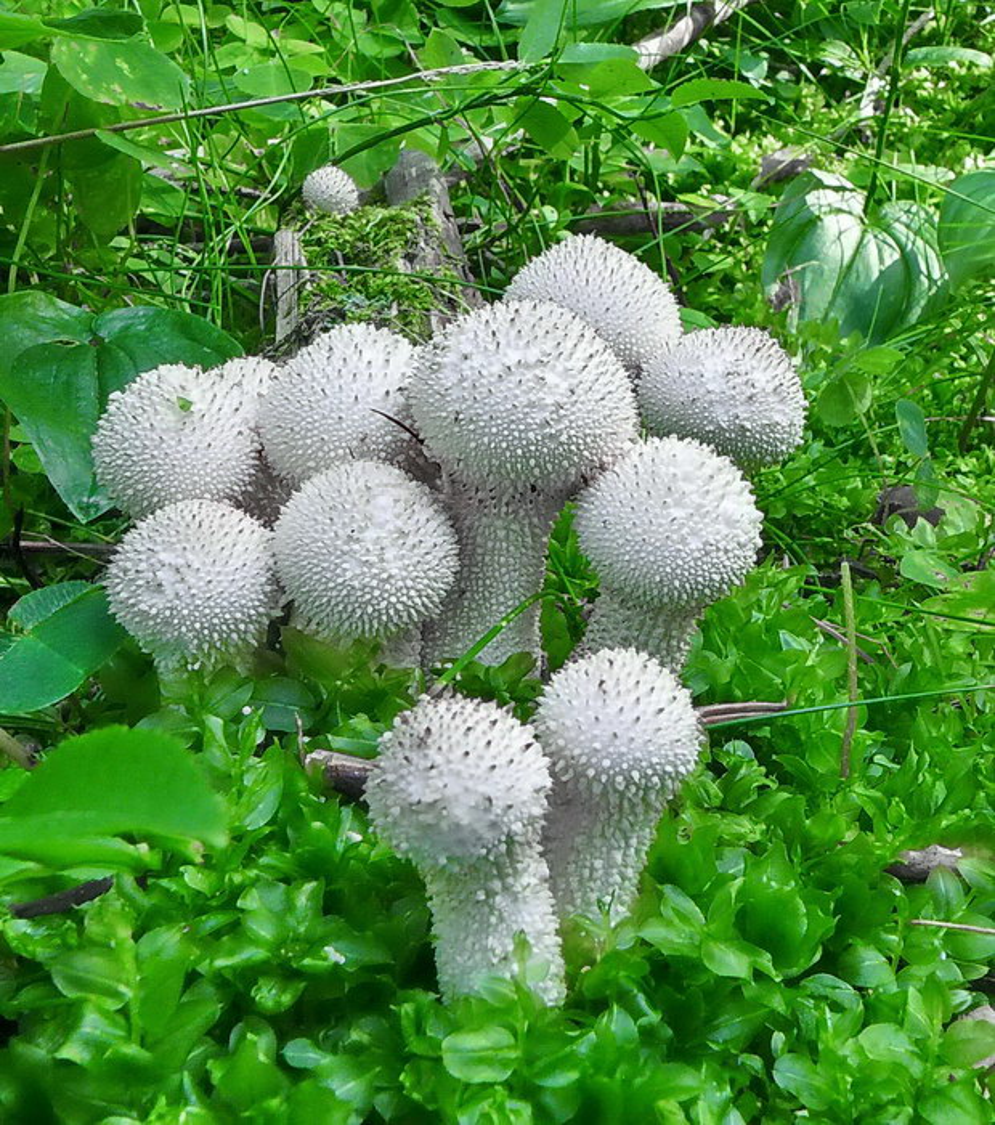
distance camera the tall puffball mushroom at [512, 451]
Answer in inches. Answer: approx. 10.7 inches
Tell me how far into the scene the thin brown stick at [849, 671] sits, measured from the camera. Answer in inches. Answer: approx. 11.1 inches
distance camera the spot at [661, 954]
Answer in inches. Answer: approx. 9.6 inches
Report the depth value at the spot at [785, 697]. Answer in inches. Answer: approx. 11.8 inches
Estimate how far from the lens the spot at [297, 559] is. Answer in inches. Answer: approx. 10.7 inches
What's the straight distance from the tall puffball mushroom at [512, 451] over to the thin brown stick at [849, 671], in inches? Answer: approx. 2.6 inches
